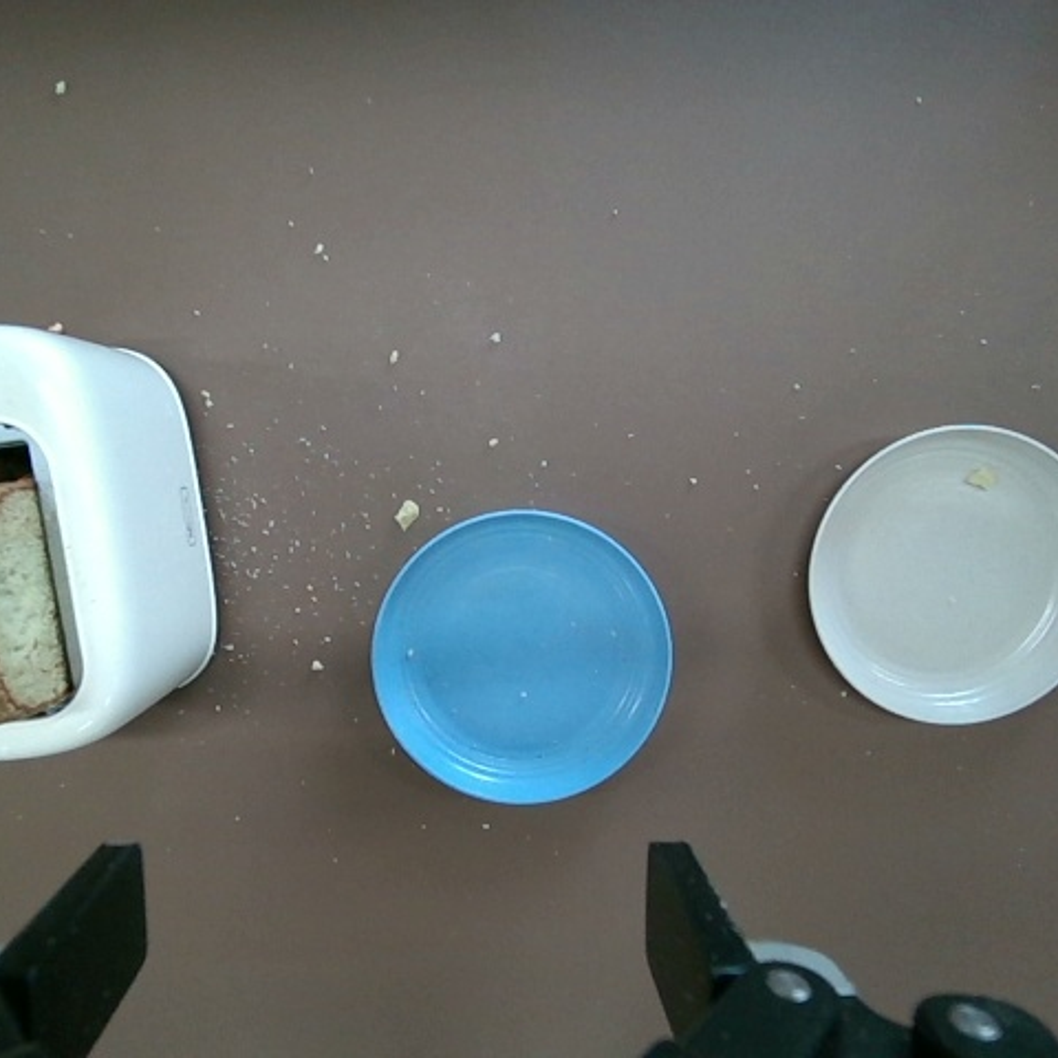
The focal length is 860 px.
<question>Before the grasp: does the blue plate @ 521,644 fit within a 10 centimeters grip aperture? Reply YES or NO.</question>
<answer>NO</answer>
